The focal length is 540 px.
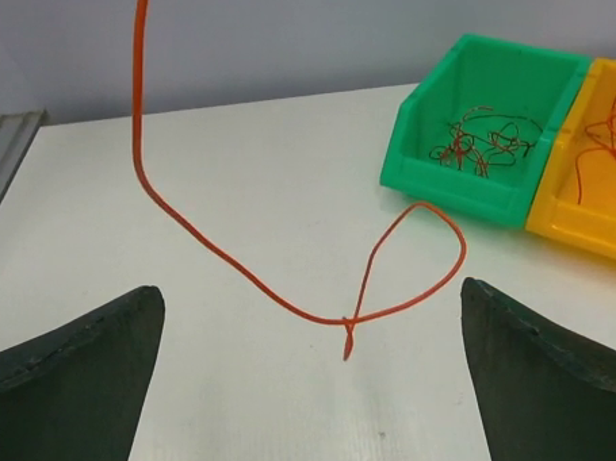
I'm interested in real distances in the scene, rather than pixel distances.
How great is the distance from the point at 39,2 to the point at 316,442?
500 mm

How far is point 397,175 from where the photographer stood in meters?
0.432

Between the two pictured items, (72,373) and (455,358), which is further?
(455,358)

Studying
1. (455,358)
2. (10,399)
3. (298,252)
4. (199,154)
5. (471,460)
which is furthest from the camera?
(199,154)

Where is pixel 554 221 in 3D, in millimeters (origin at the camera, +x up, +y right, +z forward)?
(7, 179, 381)

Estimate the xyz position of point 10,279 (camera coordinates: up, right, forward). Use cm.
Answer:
(-4.0, -24.1, 44.1)

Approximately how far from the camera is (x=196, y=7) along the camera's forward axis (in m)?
0.551

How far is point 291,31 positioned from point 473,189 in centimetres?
28.8

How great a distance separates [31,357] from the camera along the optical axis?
94mm

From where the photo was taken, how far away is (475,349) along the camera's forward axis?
13.4cm

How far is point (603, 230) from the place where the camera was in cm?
36.7

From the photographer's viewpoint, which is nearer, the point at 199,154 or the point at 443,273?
the point at 443,273

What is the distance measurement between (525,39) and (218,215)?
40.7 centimetres

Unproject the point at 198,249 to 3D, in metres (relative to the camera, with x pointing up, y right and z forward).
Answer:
(-0.016, -0.090, 0.444)

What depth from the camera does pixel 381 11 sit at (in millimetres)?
565

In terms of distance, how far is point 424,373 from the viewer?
34.4 cm

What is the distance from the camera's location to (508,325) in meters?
0.109

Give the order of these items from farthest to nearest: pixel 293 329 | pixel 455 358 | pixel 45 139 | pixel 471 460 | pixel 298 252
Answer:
pixel 45 139 → pixel 298 252 → pixel 293 329 → pixel 455 358 → pixel 471 460

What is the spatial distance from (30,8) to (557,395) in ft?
2.011

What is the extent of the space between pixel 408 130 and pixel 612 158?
198mm

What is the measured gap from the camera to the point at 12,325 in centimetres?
40.6

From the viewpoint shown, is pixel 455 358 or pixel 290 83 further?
pixel 290 83

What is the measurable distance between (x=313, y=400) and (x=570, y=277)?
0.209 m
